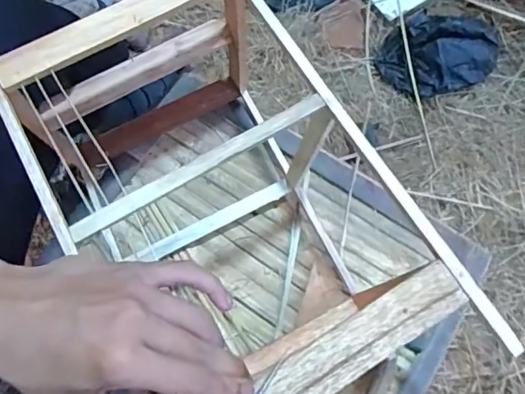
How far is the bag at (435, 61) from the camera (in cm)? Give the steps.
Edge pixels: (374, 58), (498, 58)
Actual size ≈ 25.1 cm
Size in the image = 498 - 374 = 124 px
Focal length ≈ 500 px
Depth = focal length * actual size / size in the image = 500 * 25.1 / 124 = 101.2 cm
